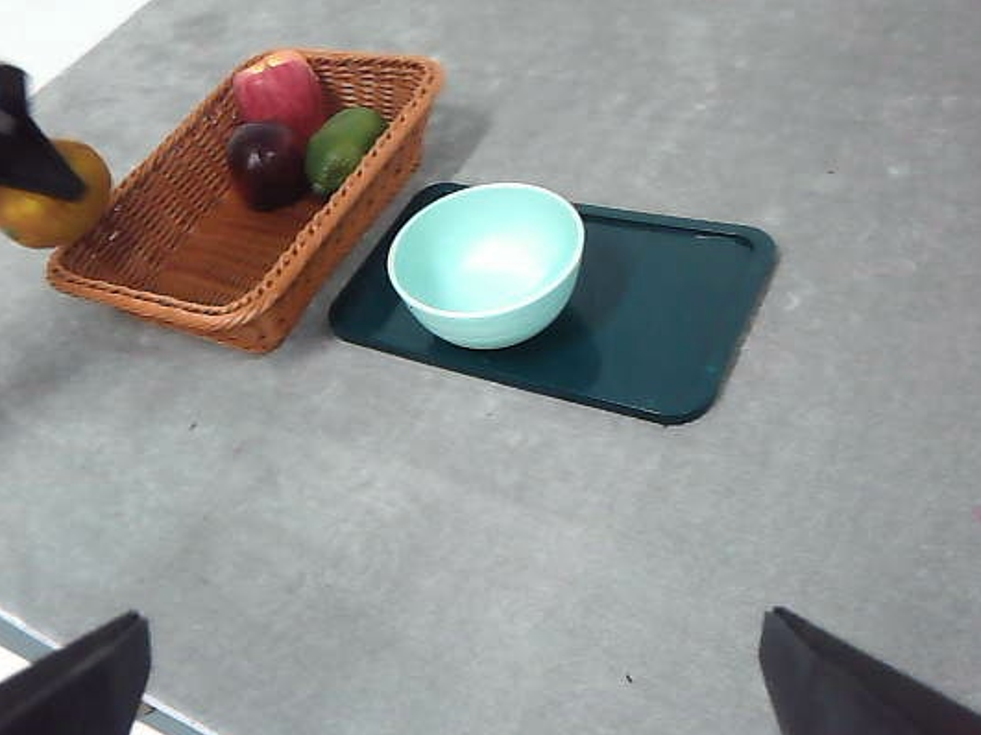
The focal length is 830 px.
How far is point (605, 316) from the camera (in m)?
0.530
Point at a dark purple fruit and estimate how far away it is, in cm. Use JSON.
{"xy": [268, 161], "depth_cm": 61.5}
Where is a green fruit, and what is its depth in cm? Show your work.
Location: (340, 146)
Edge pixels: (309, 180), (371, 110)
Span in pixels = sqrt((371 - 309)^2 + (180 - 110)^2) = 94 px
Real span ≈ 7.1 cm
Depth = focal length * real span / span in pixels = 830 * 7.1 / 94 = 62.7 cm
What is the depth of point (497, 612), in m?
0.424
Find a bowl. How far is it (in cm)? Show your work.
Location: (484, 265)
Edge pixels: (387, 266), (581, 266)
Span in pixels = 581 - 387 = 194 px
Real span ≈ 11.8 cm
Depth = focal length * real span / span in pixels = 830 * 11.8 / 194 = 50.5 cm
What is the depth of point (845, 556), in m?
0.405
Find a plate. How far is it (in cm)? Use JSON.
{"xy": [664, 309], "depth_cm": 52.2}
